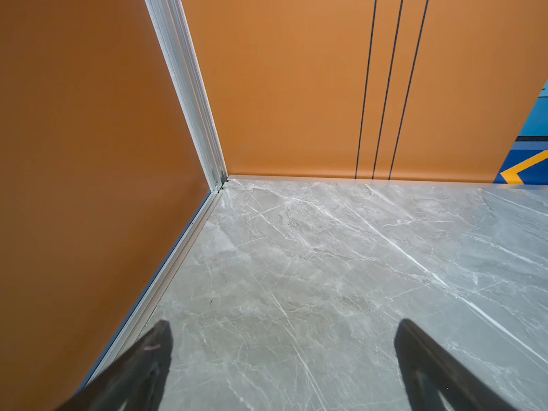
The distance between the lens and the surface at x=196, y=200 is 54 cm.
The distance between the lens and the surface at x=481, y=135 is 41 cm.
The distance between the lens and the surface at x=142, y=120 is 39 cm.
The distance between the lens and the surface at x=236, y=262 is 37 cm.
